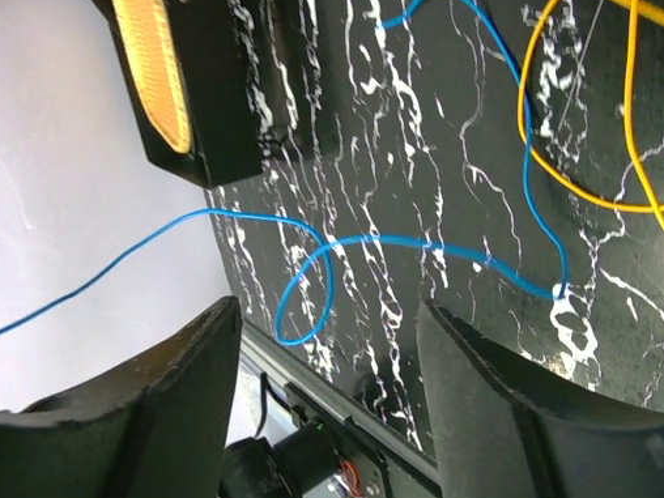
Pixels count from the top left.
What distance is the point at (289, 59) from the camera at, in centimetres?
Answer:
That's 39.6 cm.
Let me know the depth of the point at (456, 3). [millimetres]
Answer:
The point at (456, 3) sits about 249 mm away.
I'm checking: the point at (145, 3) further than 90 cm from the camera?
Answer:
No
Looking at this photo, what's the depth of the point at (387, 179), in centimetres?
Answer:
The camera is 34.6 cm from the point at (387, 179).
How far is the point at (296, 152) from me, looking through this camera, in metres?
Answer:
Depth: 0.440 m.
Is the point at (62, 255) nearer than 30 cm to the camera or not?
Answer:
No
